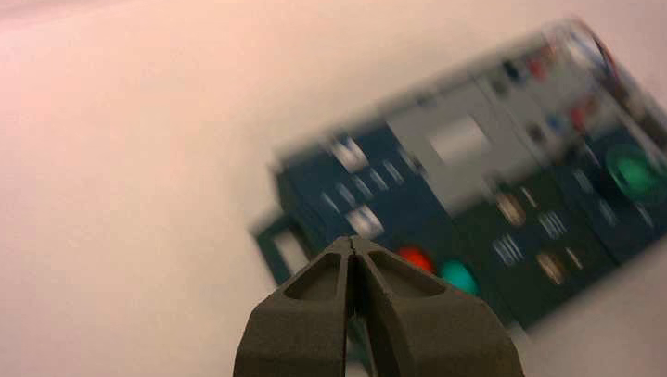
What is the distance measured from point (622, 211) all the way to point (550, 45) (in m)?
0.18

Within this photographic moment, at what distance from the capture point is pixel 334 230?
321mm

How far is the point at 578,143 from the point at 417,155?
15.1cm

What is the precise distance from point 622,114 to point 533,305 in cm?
21.2

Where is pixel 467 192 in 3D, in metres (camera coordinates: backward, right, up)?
(-0.344, 0.113, -0.003)

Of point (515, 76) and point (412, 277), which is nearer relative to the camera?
point (412, 277)

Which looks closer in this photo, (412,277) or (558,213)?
(412,277)

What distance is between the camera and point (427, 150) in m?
0.35

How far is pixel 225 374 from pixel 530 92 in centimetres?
36.7

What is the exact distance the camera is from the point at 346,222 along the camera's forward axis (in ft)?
1.06

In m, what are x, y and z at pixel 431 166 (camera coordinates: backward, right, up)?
(-0.350, 0.085, 0.019)

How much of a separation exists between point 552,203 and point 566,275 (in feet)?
0.20

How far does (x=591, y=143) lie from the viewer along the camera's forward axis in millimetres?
370

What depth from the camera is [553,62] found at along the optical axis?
400mm

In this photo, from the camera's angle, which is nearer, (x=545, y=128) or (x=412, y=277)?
(x=412, y=277)

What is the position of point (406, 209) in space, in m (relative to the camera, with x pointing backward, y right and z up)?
(-0.334, 0.060, -0.018)

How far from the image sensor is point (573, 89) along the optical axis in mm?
390

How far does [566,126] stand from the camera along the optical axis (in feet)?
1.23

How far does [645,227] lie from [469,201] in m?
0.15

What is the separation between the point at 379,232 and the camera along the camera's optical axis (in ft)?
1.06

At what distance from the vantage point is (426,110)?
37.0 cm
